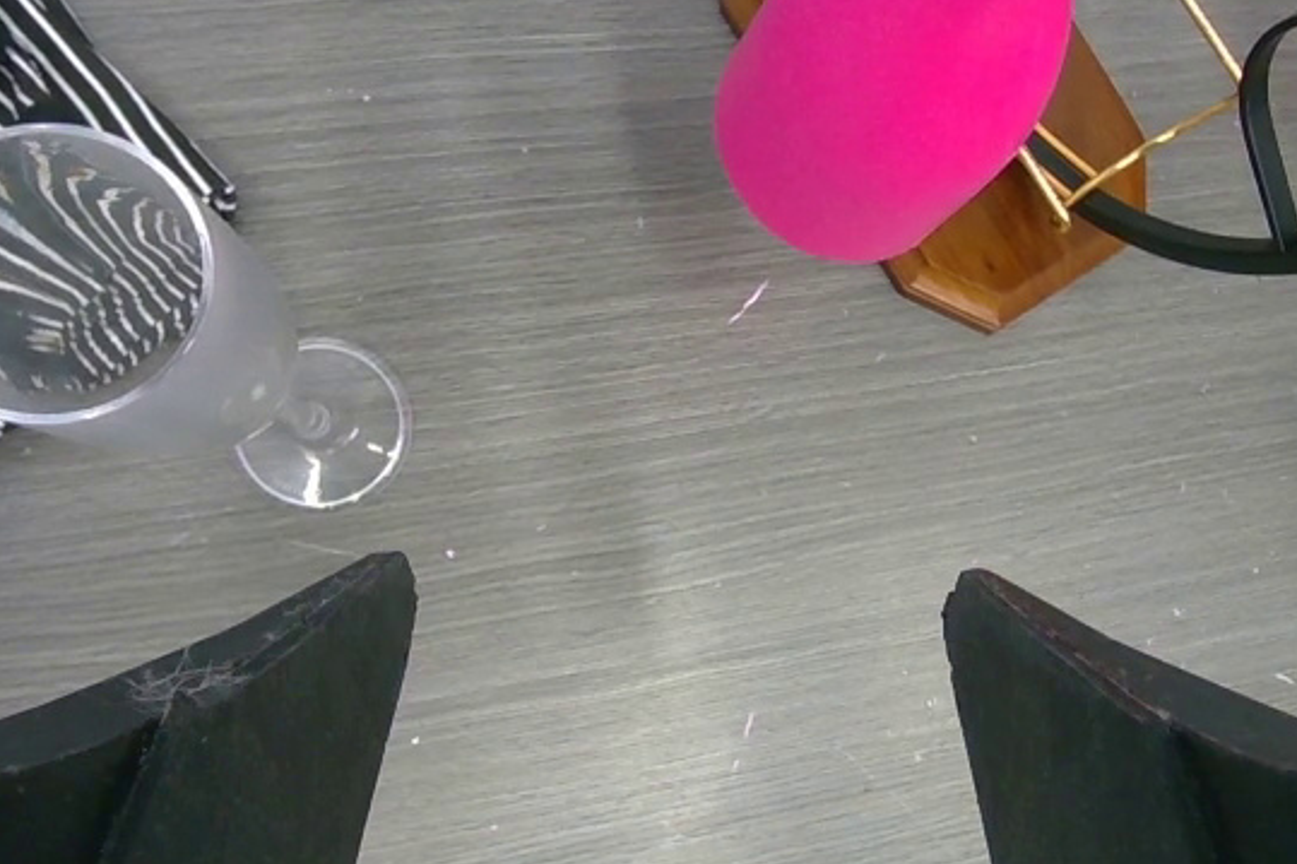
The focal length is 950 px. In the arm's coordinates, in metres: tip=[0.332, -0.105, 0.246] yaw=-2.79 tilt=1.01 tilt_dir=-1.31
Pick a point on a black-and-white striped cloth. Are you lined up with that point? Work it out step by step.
Black-and-white striped cloth: pixel (8, 58)
Spot straight below the gripper: (597, 579)
Gap right in the picture ≈ -0.218 m
Gap up in the picture ≈ 0.184 m
Picture right, in the arm's axes = (cos(yaw), sin(yaw)) = (cos(-2.79), sin(-2.79)) = (-0.939, -0.344)
Picture up, in the arm's axes = (-sin(yaw), cos(yaw)) = (0.344, -0.939)
Move = gap right × picture right + gap up × picture up = -0.218 × (-0.939, -0.344) + 0.184 × (0.344, -0.939) = (0.268, -0.098) m
New position = tip + move = (0.332, -0.105) + (0.268, -0.098) = (0.600, -0.203) m
Distance to move = √(0.268² + (-0.098)²) = 0.285 m
Lined up (within 0.02 m)? 0.285 ≥ 0.02, so no
